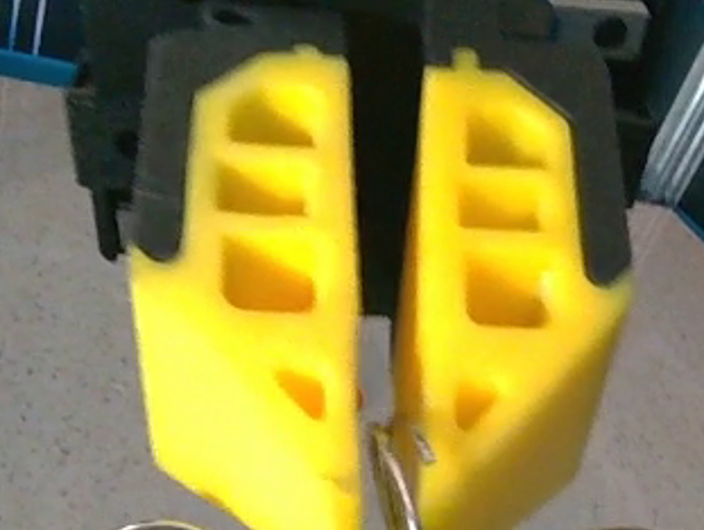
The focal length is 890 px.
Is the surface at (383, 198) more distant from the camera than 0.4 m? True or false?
False

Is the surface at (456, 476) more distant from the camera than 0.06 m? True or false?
True

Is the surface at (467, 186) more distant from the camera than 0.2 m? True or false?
False

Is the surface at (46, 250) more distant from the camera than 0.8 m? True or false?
False

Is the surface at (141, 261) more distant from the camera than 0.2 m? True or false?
False

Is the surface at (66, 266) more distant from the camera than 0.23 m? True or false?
True

